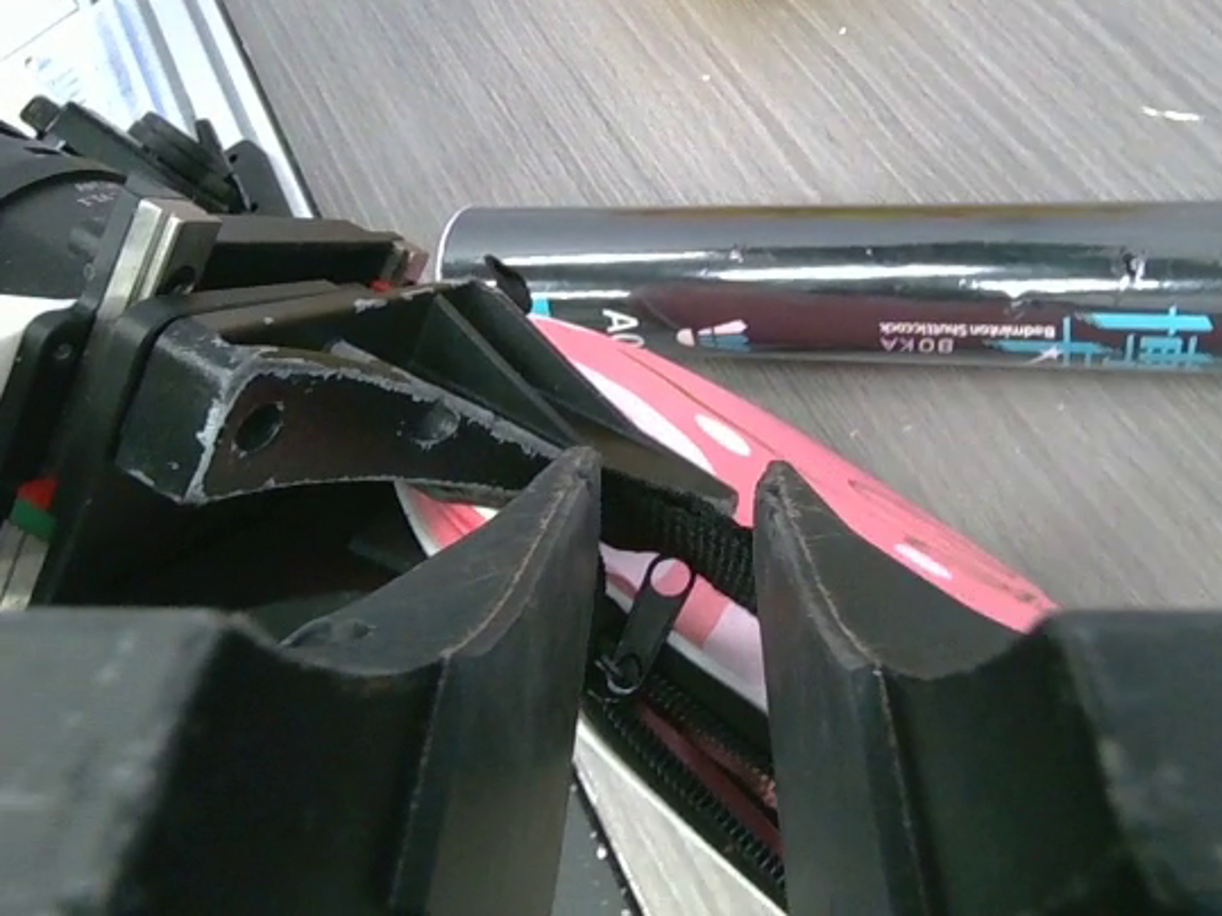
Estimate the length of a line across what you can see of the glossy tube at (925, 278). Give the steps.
Real span ≈ 6.0 cm
Opposite edges: (925, 207), (925, 361)
Span in pixels = 361 - 207 = 154 px
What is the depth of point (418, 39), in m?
0.517
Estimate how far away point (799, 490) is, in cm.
12.6
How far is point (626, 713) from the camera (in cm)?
14.3
